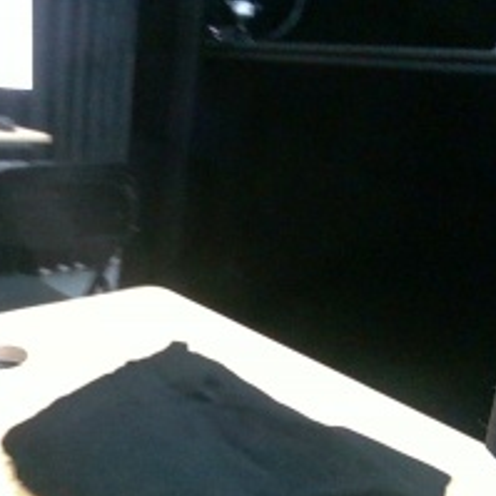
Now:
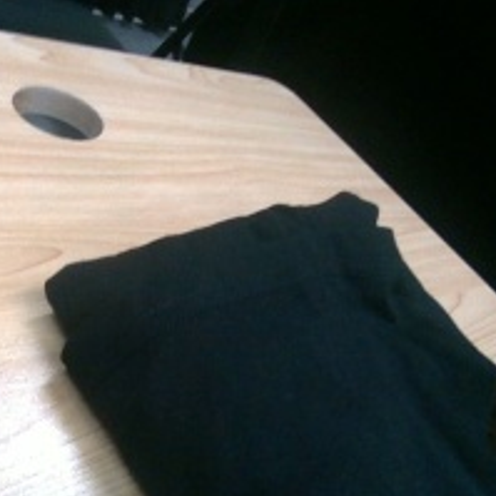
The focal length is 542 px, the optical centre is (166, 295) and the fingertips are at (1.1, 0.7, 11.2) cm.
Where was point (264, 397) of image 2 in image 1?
[112, 452]
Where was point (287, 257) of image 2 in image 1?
[126, 386]
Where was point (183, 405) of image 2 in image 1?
[70, 466]
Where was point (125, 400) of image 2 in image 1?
[45, 478]
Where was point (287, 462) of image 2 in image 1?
[125, 476]
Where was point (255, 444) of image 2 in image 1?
[107, 472]
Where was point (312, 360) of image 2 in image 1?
[144, 430]
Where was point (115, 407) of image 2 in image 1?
[41, 483]
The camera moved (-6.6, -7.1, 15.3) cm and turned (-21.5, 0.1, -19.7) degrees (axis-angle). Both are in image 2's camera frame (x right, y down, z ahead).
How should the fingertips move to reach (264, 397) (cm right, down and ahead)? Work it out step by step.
Same point in image 1: (112, 452)
Lens distortion: small
Corrected for the turn = (112, 452) rotated by (21.5, -0.1, 19.7) degrees = (99, 222)
Shift in y = 222 - 397 = -175 px
Pixels from centre = 222 - 295 = -73 px
Depth = (focal length * move down - pixels from centre * move ahead) / shift = (542 * (-7.1) - (-73) * 15.3) / (-175) = (-3848.2 - (-1116.9)) / (-175) = -2731.3 / (-175) = 15.6 cm
Right of the camera = (x - centre x) * depth / focal length = (264 - 166) * 15.6 / 542 = 2.8 cm
Down from the camera = (y - centre y) * depth / focal length = (397 - 295) * 15.6 / 542 = 2.9 cm
From the fingertips = (right, down, depth) - fingertips = (2.8, 2.9, 15.6) - (1.1, 0.7, 11.2) = (1.7, 2.2, 4.4) cm
Between the fingers? no
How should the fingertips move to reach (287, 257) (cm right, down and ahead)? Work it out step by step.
Same point in image 1: (126, 386)
Lens distortion: small
Corrected for the turn = (126, 386) rotated by (21.5, -0.1, 19.7) degrees = (131, 165)
Shift in x = 131 - 287 = -156 px
Pixels from centre = 131 - 166 = -35 px
Depth = (focal length * move right - pixels from centre * move ahead) / shift = (542 * (-6.6) - (-35) * 15.3) / (-156) = (-3577.2 - (-535.5)) / (-156) = -3041.7 / (-156) = 19.5 cm
Right of the camera = (x - centre x) * depth / focal length = (287 - 166) * 19.5 / 542 = 4.4 cm
Down from the camera = (y - centre y) * depth / focal length = (257 - 295) * 19.5 / 542 = -1.4 cm
From the fingertips = (right, down, depth) - fingertips = (4.4, -1.4, 19.5) - (1.1, 0.7, 11.2) = (3.3, -2.1, 8.3) cm
Between the fingers? no
